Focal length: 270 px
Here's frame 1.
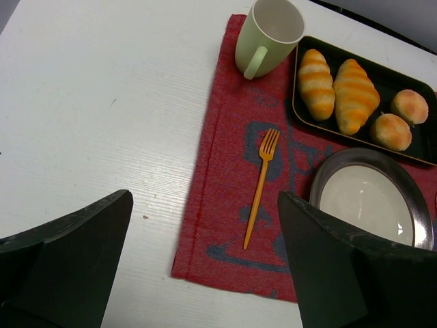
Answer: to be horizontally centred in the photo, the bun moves left.
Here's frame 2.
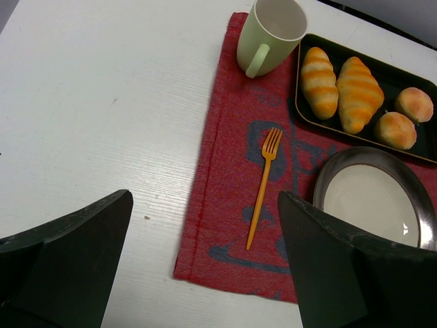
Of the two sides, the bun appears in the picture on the right.
